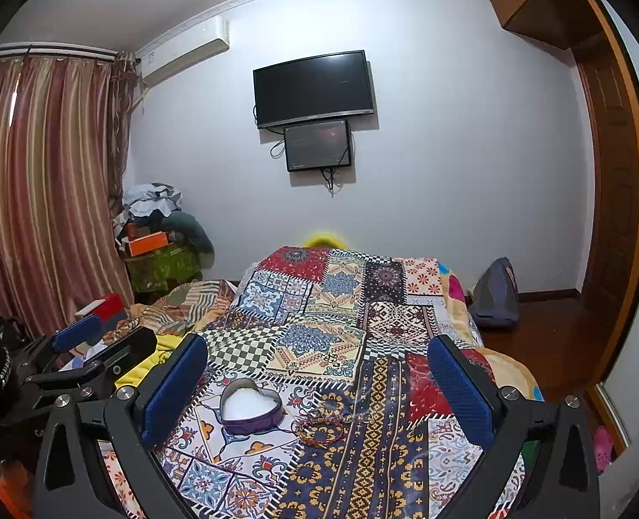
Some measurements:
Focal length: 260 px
How far apart are the grey bag near (493, 293) and the surface at (315, 50) in real space, point to point (metres)?
Answer:
1.89 m
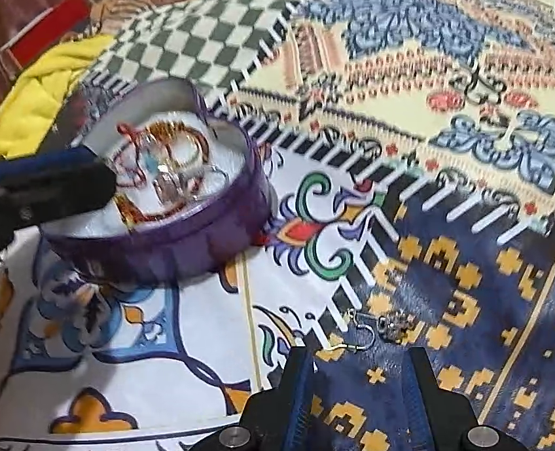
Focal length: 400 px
How far apart are the small silver earring near (381, 330) and the surface at (240, 283) in real space, point to point (metres)?
Answer:
0.06 m
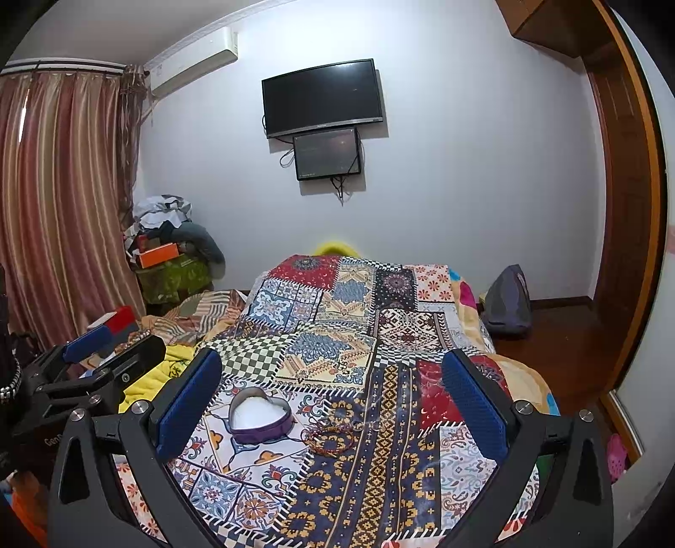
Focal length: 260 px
How far apart are the surface at (396, 312) and the dark bag near (506, 304) in real space, point to point (metres)?
Answer:
0.99 m
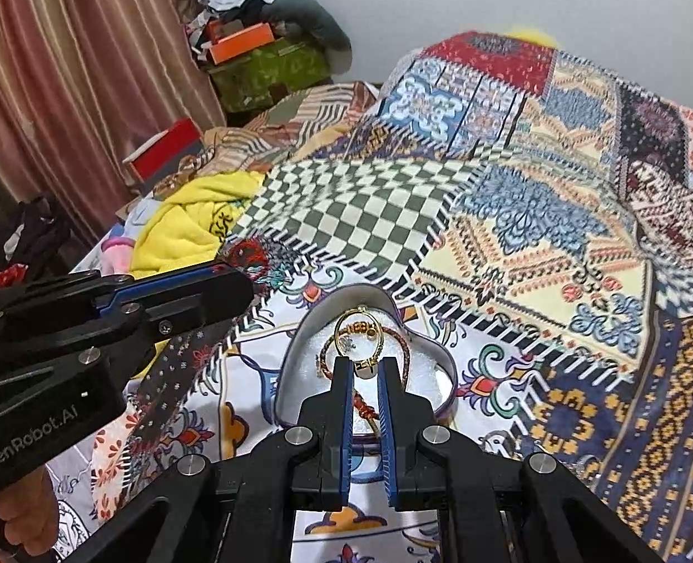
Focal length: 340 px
How far apart are the surface at (417, 552) and the surface at (141, 114) in real space, point to point (metres)?
Answer:
1.94 m
